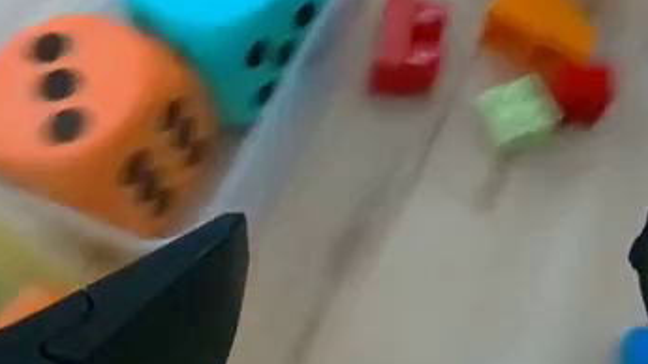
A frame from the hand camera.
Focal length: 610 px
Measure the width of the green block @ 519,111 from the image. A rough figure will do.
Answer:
4 centimetres
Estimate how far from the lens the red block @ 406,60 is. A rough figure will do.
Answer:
33 centimetres
